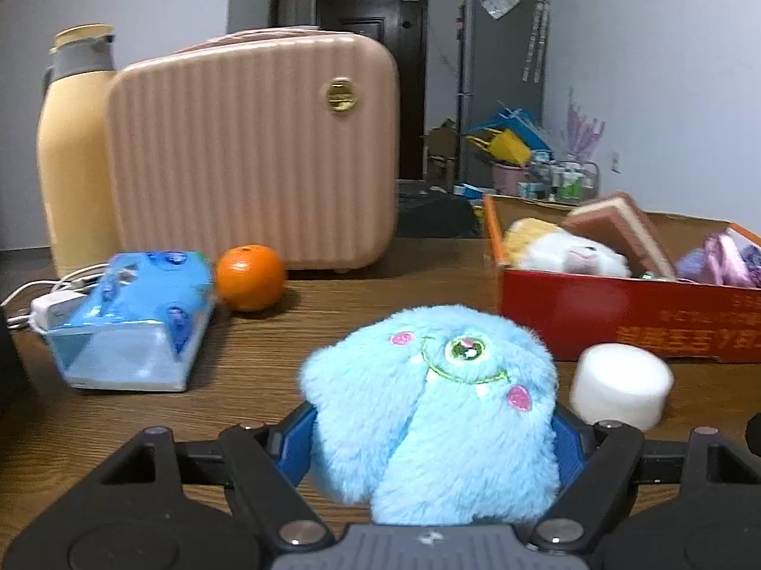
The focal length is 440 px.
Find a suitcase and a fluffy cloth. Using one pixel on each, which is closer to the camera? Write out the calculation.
Suitcase: at (266, 137), depth ≈ 36.4 cm
Fluffy cloth: at (433, 403), depth ≈ 12.4 cm
Compare the depths: 12.4 < 36.4
Answer: fluffy cloth
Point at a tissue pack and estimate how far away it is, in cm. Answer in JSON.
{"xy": [135, 334], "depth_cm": 23.5}
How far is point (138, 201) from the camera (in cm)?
37.2
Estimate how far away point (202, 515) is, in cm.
5.8
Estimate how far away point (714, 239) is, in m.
0.308
